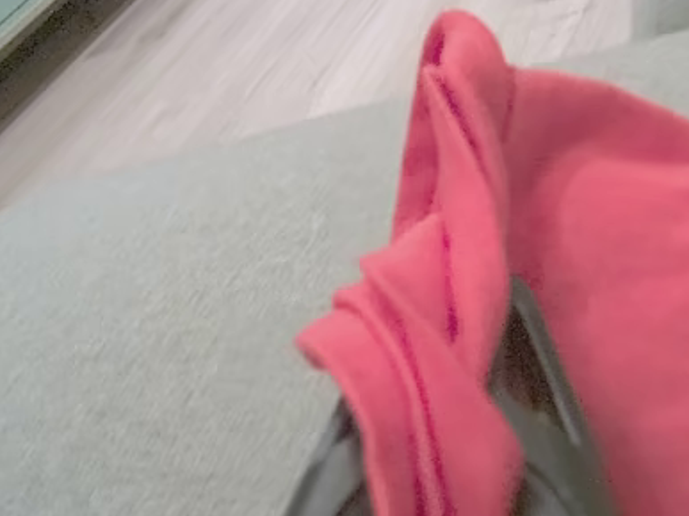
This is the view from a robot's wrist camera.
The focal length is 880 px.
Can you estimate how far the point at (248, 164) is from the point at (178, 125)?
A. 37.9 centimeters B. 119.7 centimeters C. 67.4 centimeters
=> B.
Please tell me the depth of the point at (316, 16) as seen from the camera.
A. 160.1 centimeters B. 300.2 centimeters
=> A.
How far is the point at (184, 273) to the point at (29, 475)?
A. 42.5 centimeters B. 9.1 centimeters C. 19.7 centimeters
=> B.
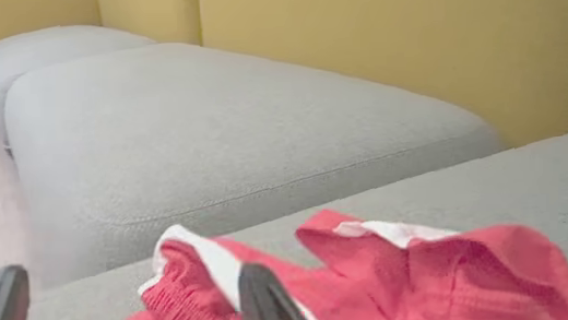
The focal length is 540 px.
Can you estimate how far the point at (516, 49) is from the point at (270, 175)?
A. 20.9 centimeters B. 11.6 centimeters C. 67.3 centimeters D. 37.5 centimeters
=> D.
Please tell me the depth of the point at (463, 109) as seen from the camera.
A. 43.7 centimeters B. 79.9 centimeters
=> B.
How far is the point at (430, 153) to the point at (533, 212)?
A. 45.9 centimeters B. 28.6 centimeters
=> B.
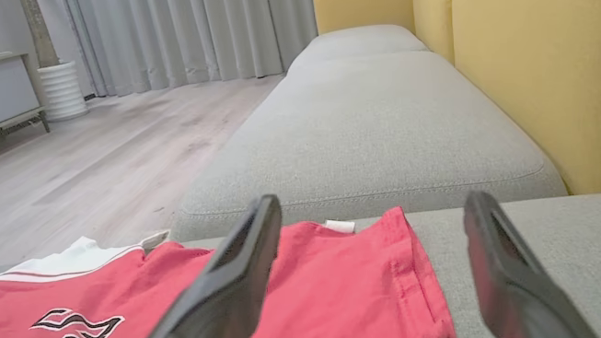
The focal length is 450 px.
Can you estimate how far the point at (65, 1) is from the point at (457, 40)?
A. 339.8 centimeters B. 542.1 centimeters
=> A.
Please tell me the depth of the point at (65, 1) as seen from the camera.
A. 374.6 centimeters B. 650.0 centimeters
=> A.
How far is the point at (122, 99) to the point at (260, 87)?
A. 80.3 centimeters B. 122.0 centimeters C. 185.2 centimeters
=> B.
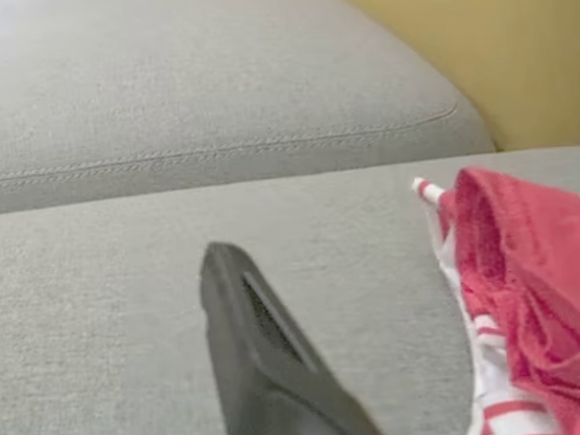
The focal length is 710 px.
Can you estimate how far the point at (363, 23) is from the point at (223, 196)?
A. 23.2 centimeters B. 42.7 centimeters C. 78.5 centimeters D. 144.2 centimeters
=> B.
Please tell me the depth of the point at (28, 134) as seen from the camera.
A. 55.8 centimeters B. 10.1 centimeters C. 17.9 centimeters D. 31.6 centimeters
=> A.
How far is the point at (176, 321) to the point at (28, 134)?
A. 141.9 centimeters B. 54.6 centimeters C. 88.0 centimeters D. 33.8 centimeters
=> D.
